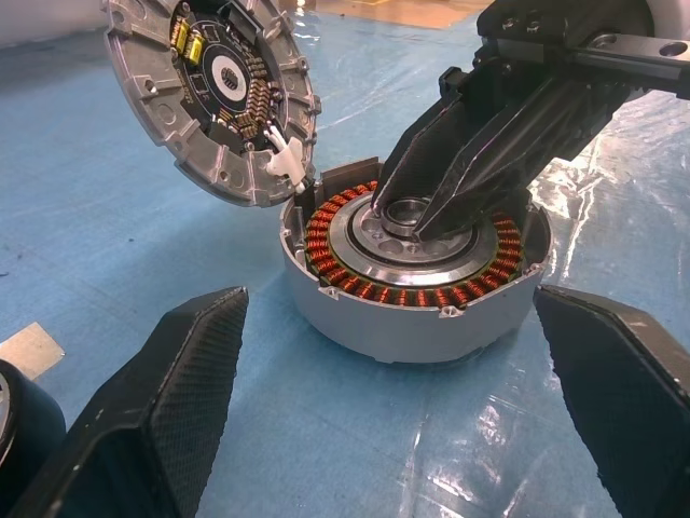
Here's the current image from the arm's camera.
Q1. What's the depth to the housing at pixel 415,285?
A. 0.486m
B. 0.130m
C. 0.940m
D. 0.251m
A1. B

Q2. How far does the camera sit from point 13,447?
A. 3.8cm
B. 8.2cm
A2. B

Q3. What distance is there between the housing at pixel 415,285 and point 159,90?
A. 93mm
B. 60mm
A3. A

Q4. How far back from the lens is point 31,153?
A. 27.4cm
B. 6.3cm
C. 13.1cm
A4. A

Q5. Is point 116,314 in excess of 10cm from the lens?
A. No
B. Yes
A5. B

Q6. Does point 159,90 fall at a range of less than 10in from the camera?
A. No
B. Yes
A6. B

